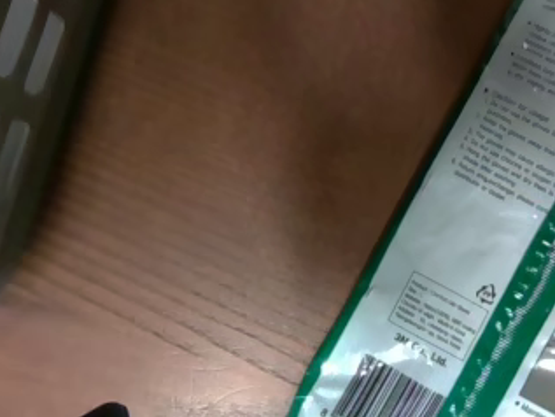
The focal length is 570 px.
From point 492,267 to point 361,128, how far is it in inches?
3.04

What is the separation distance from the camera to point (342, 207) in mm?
233

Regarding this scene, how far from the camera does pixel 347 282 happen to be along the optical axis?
0.759 feet

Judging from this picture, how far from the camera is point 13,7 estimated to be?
0.574 feet

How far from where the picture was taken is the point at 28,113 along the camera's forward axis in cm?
20.5

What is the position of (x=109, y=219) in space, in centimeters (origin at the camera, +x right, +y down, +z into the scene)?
(-6.7, 0.5, 24.3)

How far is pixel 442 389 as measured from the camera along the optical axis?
21.2 centimetres

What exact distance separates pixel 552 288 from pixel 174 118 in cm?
16.6

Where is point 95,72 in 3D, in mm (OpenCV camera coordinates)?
(-73, -55, 247)

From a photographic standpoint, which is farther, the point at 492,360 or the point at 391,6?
the point at 391,6

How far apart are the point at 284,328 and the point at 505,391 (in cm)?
9.1

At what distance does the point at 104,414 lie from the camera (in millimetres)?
94

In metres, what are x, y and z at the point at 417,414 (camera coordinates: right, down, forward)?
(0.054, 0.080, 0.212)

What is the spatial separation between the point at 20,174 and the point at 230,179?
75mm

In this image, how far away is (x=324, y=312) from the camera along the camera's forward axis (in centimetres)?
23.2

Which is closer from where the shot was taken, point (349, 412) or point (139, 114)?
point (349, 412)

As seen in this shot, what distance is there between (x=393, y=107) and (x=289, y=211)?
0.060m

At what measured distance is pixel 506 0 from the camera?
0.760 feet

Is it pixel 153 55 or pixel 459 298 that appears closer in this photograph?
pixel 459 298

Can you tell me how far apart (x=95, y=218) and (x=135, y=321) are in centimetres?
4.5

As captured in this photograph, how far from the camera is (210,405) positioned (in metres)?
0.235
